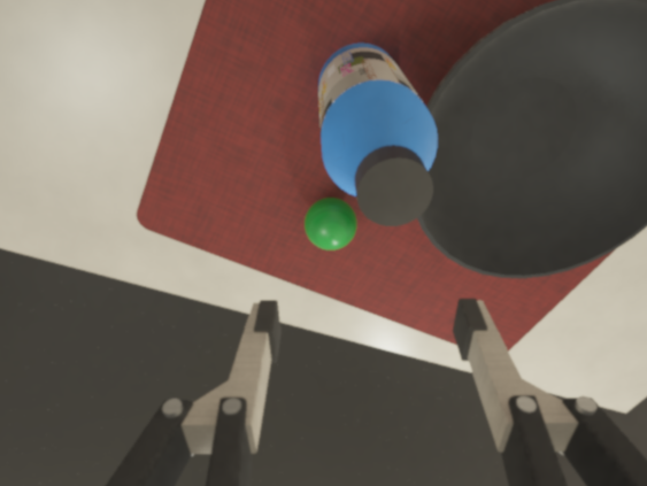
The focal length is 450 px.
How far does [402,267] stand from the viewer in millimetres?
388

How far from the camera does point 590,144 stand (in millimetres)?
321

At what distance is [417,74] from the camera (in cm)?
29.8

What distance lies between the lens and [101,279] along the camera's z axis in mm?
1367

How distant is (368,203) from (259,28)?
16.8 centimetres

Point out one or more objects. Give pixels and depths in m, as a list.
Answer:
- ball (330, 223): 0.318 m
- bottle (376, 135): 0.185 m
- bowl (564, 133): 0.319 m

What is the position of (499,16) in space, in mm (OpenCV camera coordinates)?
(111, -142, 280)

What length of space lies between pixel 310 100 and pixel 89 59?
0.469 feet

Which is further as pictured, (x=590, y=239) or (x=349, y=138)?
(x=590, y=239)

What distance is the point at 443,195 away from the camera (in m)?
0.325

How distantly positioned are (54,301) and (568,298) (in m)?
1.469

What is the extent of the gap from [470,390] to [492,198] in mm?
1564

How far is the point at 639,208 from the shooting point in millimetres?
306

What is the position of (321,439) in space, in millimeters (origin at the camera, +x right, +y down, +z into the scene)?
(-9, 830, 1869)

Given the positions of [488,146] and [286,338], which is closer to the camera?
[488,146]

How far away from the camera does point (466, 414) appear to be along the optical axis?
5.907 ft

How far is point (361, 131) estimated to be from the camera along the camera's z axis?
18.9 cm

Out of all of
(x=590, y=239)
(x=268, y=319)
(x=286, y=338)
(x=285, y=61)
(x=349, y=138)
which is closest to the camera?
(x=268, y=319)
